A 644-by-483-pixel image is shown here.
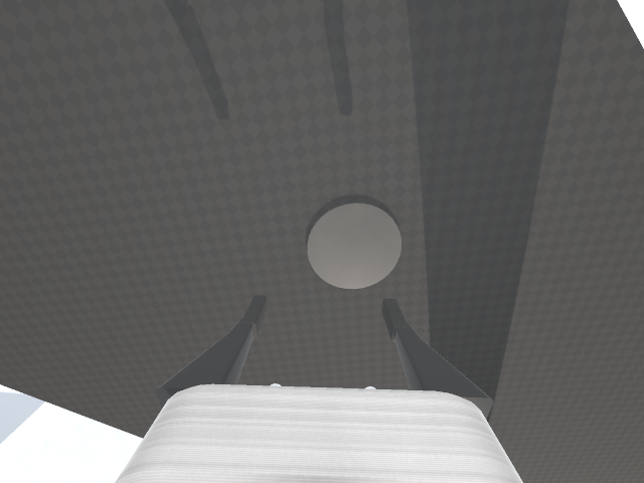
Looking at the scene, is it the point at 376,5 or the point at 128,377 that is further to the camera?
the point at 128,377

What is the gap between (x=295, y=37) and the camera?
15.8 centimetres

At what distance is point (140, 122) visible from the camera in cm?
17.8

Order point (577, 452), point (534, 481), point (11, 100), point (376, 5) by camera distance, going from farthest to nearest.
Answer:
point (534, 481) > point (577, 452) > point (11, 100) > point (376, 5)

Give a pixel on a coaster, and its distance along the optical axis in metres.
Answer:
(354, 246), 0.216 metres

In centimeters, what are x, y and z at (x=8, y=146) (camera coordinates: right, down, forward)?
(-25.2, -7.7, 18.5)

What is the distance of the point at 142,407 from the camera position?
0.316 m

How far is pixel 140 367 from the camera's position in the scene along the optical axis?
286 mm

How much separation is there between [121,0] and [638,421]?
0.736 m

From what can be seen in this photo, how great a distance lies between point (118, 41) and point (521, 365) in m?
0.500

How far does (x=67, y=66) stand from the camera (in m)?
0.165

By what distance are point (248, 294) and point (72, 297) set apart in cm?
18.6

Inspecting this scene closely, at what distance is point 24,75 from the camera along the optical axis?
16.7cm

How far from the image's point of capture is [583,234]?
0.215 m

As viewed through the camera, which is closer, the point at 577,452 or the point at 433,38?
the point at 433,38

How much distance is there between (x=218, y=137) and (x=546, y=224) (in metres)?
0.298

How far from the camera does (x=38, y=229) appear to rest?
21.4 cm

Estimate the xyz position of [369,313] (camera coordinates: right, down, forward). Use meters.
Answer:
(0.052, 0.079, 0.252)
